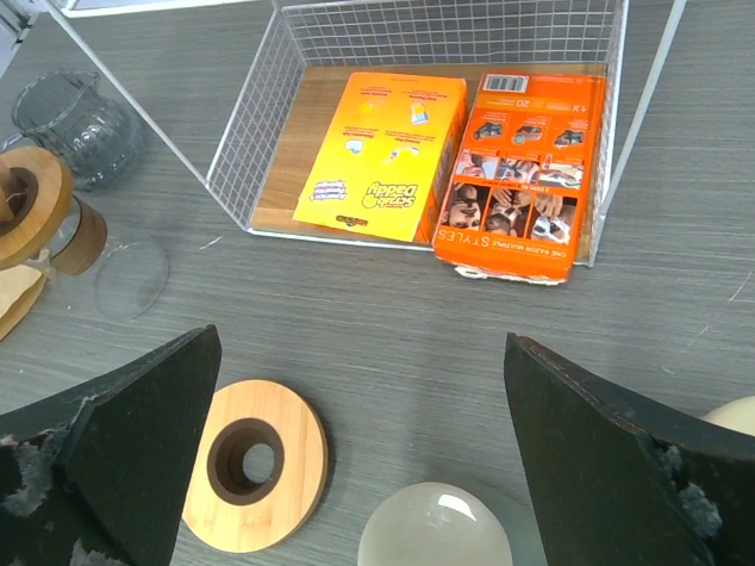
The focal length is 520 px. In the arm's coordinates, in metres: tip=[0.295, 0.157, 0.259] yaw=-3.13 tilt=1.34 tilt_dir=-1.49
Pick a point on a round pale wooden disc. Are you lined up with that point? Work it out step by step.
Round pale wooden disc: pixel (241, 514)
Spot straight below the gripper: (459, 457)
Offset right in the picture ~ -0.151 m
Offset up in the picture ~ -0.037 m
Picture right, in the arm's axes = (cos(yaw), sin(yaw)) = (cos(-3.13), sin(-3.13)) = (-1.000, -0.012)
Picture up, in the arm's axes = (-sin(yaw), cos(yaw)) = (0.012, -1.000)
Move = offset right * picture right + offset up * picture up = -0.151 * (-1.000, -0.012) + (-0.037) * (0.012, -1.000) = (0.151, 0.039) m
Target = tip + move = (0.295, 0.157) + (0.151, 0.039) = (0.446, 0.196) m
Distance to move = sqrt(0.151**2 + 0.039**2) = 0.156 m
Lined up (within 0.02 m)? 0.156 >= 0.02, so no
